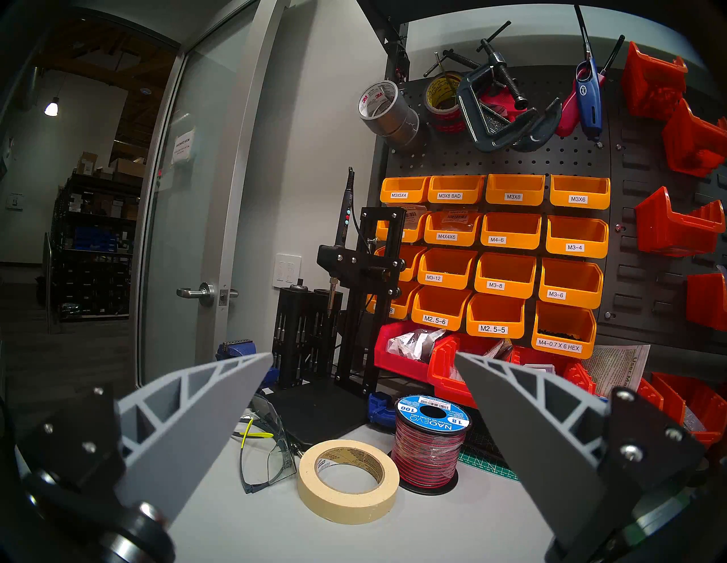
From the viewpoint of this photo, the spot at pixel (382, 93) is 49 cm away.
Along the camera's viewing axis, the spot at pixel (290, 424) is 38 cm out.
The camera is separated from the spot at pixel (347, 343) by 53 cm.
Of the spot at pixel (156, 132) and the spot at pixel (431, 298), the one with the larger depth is the spot at pixel (156, 132).
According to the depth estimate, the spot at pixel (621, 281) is 40 cm from the camera.
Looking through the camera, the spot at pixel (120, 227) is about 309 cm away.
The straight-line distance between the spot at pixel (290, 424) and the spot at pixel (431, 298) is 32 cm.
